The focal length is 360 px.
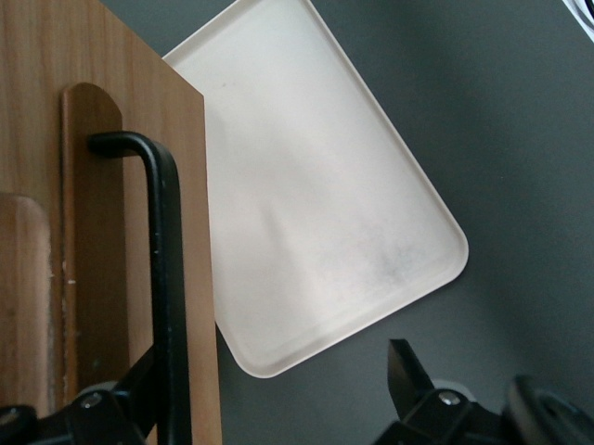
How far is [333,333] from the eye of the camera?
372 mm

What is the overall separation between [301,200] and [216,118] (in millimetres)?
142

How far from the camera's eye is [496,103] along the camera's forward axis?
347 mm

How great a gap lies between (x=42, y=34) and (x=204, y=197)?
0.380 ft

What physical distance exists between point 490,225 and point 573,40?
19.0cm

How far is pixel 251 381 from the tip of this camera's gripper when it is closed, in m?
0.27

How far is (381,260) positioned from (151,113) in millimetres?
257

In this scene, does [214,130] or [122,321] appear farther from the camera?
[214,130]

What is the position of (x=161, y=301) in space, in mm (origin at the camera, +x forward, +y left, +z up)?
(127, 50, -28)

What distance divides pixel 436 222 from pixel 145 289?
0.28 metres

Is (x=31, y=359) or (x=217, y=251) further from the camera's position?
(x=217, y=251)

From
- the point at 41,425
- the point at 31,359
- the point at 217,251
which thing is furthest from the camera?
the point at 217,251

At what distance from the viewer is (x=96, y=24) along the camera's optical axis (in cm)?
16.2

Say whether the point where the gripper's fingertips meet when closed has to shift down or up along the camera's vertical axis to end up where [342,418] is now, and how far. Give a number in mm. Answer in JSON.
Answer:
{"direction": "down", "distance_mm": 150}

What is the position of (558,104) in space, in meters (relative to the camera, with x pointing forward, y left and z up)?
(0.334, -0.242, 0.112)

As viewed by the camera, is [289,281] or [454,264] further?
[289,281]

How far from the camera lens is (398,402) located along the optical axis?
12.4 cm

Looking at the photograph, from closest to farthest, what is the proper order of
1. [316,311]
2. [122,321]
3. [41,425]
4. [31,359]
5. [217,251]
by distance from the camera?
1. [41,425]
2. [31,359]
3. [122,321]
4. [316,311]
5. [217,251]

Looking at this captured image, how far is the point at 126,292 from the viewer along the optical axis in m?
0.15

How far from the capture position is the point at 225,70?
0.42m

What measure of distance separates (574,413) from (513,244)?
0.28 m

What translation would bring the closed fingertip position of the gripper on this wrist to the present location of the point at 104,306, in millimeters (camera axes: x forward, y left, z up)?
(-13, 69, 20)

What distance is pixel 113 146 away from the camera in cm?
14.5

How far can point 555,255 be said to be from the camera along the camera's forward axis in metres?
0.33

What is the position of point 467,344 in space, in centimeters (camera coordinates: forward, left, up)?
(34.3, -16.0, -11.8)

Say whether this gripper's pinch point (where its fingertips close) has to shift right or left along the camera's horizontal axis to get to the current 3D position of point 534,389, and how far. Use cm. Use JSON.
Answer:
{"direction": "right", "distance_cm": 7.2}

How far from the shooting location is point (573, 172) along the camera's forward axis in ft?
1.08
